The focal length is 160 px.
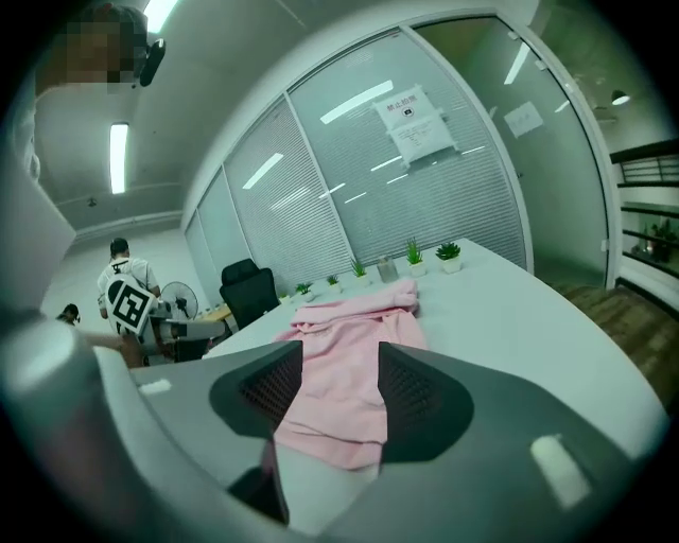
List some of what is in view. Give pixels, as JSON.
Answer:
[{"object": "standing person", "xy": [111, 275]}]

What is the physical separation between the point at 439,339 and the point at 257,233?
165.8 cm

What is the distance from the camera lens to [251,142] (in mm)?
1233

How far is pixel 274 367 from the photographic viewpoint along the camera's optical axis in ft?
0.21

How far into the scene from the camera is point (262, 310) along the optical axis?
135.6 cm

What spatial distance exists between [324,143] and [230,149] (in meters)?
1.24

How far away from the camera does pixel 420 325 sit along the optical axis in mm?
277

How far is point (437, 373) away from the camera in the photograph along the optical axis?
0.172ft

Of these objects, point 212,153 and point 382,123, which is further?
point 212,153

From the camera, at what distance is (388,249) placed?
3.295 feet

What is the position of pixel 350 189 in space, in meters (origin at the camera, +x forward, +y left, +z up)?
(0.997, -0.074, 0.498)

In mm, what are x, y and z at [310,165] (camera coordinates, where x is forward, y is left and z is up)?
(1057, 212, 724)

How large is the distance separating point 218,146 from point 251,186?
98.9cm

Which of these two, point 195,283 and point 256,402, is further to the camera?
point 195,283

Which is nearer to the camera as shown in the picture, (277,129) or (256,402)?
(256,402)

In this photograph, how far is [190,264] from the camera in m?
2.60

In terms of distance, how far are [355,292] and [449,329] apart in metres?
0.41

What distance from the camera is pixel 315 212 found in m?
1.14
